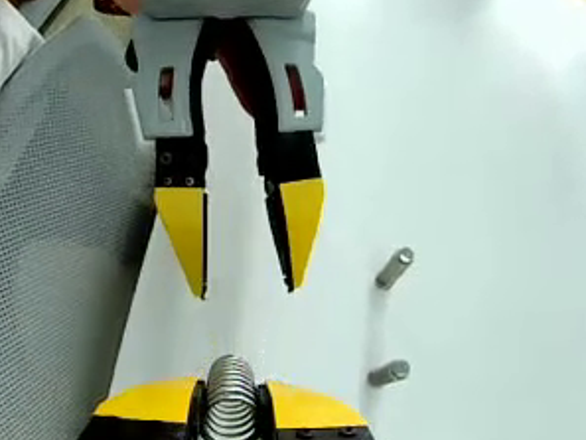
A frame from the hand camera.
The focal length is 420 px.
quick q: pixel column 575, row 135 farther from cam than the spring at column 233, row 385? True or false?
Answer:
true
quick q: pixel column 433, row 20 farther from cam than pixel column 198, row 58? True or false?
Answer:
true
quick q: pixel column 263, row 229 farther from cam than pixel column 60, row 12? True or false?
Answer:
false
quick q: pixel column 340, row 322 farther from cam than pixel column 551, row 46? True or false?
Answer:
false
